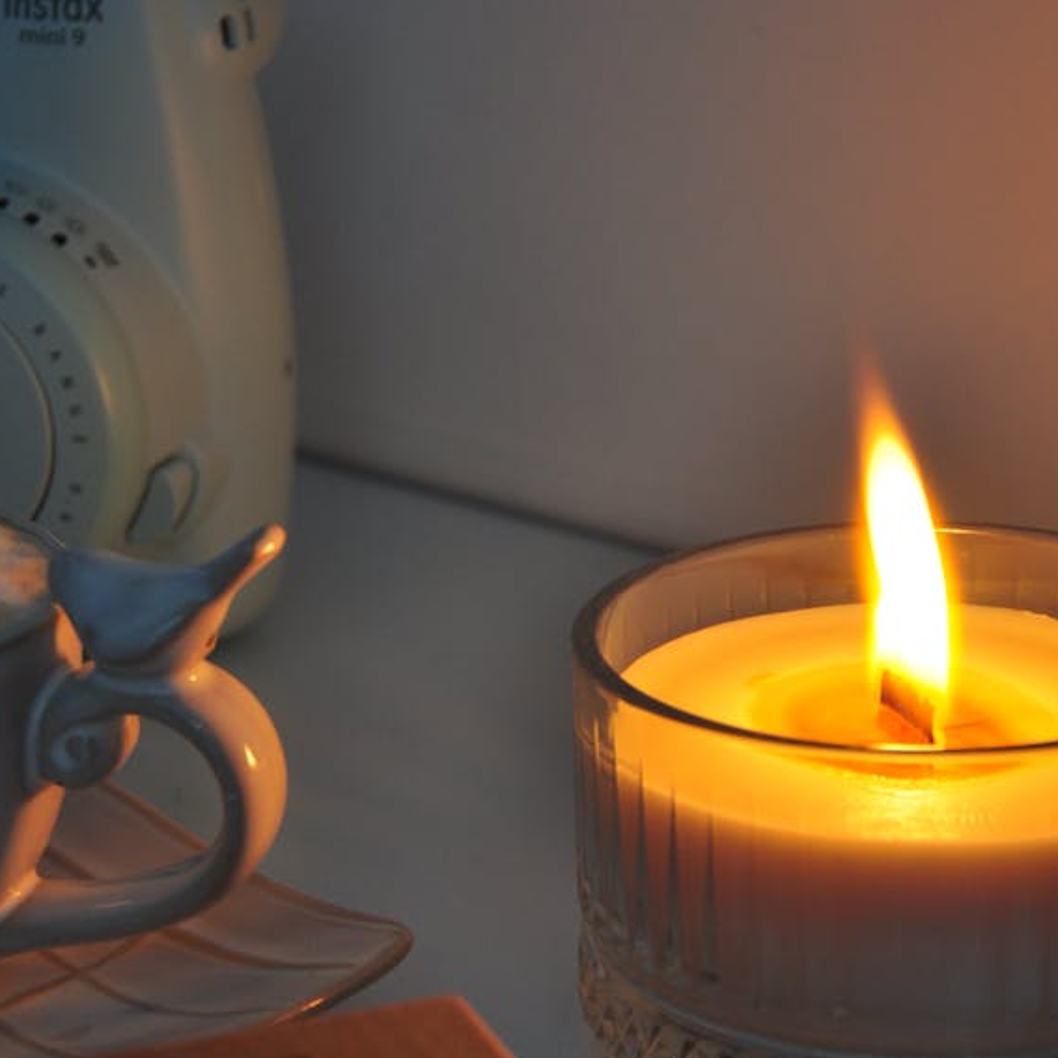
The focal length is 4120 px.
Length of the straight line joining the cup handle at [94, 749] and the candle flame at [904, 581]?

roughly 10 cm

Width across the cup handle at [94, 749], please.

Best guess: 3 cm.

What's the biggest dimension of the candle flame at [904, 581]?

Looks like 4 cm.

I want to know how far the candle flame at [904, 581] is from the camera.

I'd estimate 49 cm.

